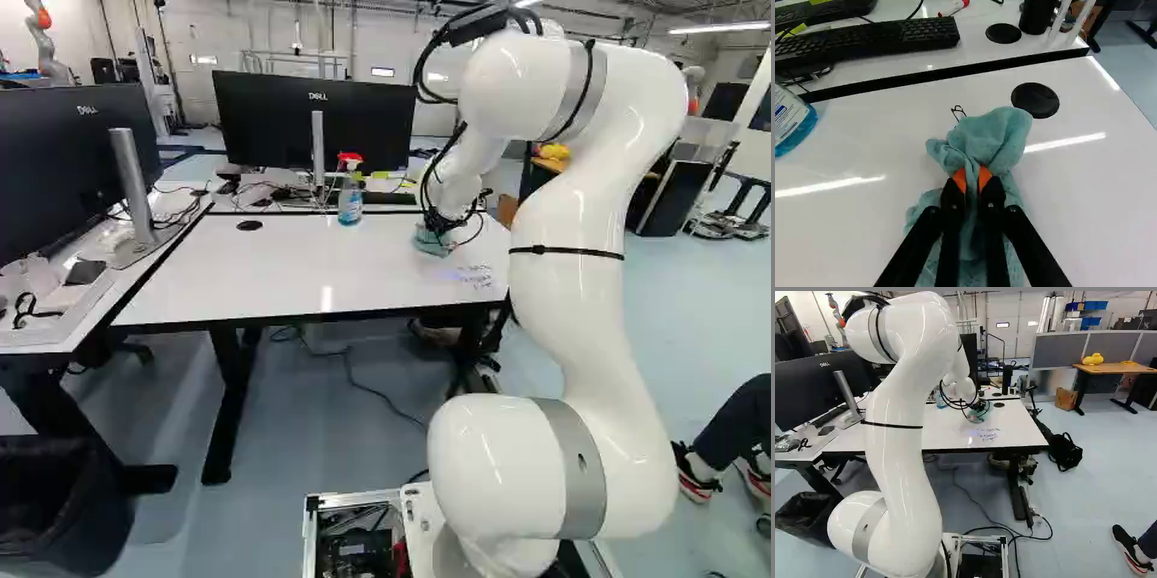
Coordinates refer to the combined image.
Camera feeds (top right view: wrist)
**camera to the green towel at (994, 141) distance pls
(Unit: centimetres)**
16.8 centimetres

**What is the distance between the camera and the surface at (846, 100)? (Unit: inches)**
10.9 inches

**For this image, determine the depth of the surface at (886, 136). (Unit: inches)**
9.5 inches

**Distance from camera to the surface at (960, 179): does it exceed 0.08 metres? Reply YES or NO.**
YES

